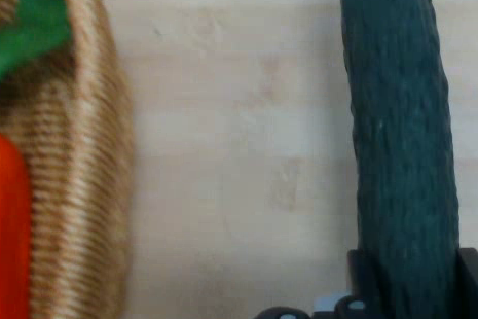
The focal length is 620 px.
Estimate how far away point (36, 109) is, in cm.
28.3
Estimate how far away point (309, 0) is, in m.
0.282
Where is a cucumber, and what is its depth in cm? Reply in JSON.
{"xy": [401, 153], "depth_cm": 19.1}
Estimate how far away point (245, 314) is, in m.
0.248
